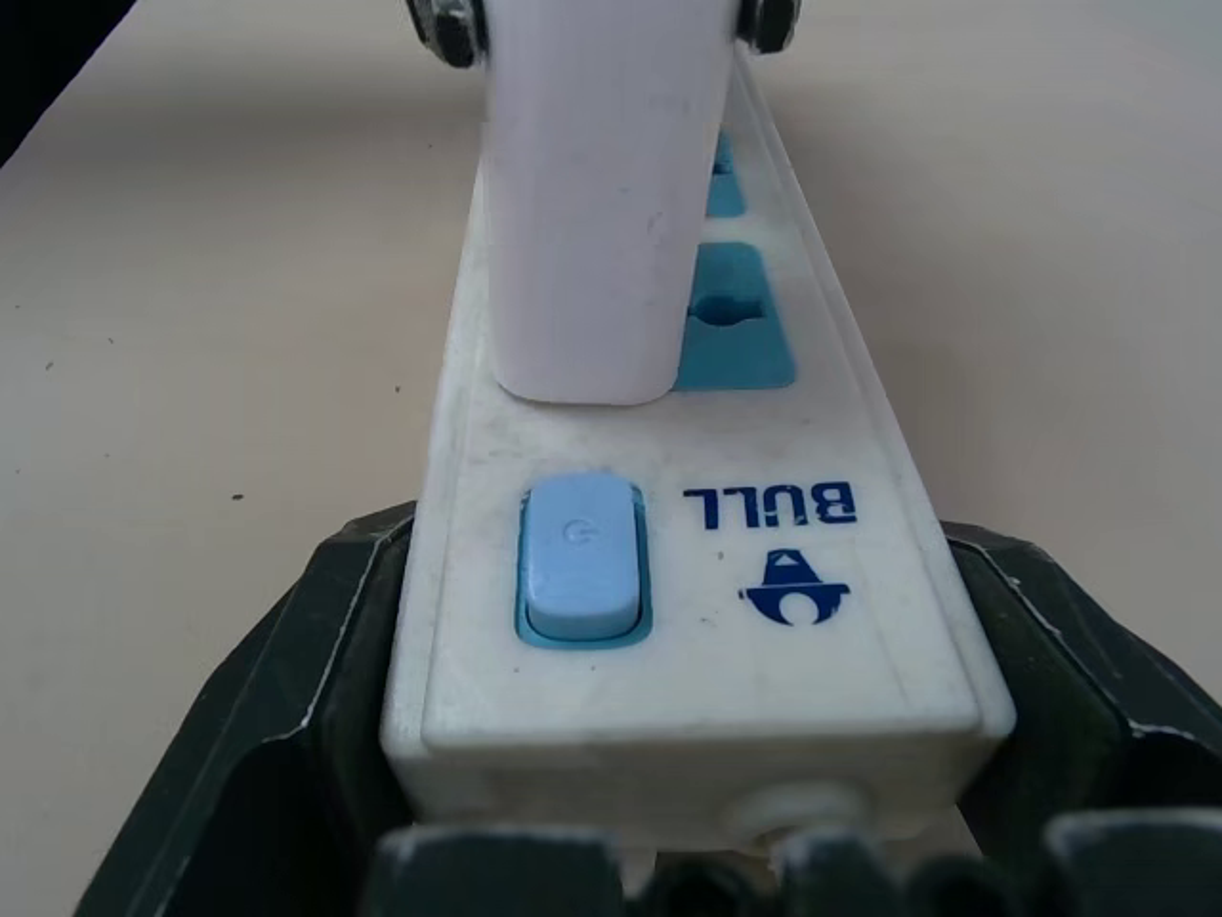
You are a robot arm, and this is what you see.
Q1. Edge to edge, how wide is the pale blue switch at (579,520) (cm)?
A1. 1.1 centimetres

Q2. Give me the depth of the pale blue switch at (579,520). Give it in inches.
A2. 2.9 inches

